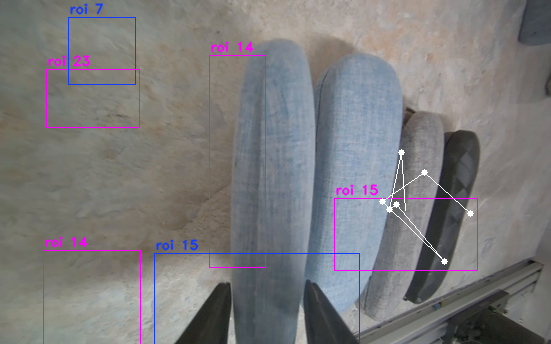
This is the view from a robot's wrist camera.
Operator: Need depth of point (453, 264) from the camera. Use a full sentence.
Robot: Point (453, 264) lies at roughly 10.5 inches from the camera.
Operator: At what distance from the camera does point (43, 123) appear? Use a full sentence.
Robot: Seen from the camera, point (43, 123) lies at a depth of 3.1 inches.
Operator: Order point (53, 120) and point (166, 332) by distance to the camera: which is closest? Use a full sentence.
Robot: Between point (53, 120) and point (166, 332), the one more in the foreground is point (53, 120).
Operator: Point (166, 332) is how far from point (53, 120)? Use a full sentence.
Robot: The Euclidean distance from point (53, 120) to point (166, 332) measures 4.7 inches.
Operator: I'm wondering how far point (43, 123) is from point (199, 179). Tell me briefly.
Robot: Straight-line distance, point (199, 179) to point (43, 123): 2.5 inches.
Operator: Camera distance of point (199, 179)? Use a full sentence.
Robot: Point (199, 179) has a depth from the camera of 4.2 inches.
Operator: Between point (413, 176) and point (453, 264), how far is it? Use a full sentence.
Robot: Point (453, 264) and point (413, 176) are 9.5 inches apart.
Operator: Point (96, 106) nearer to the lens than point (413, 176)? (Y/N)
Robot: Y.
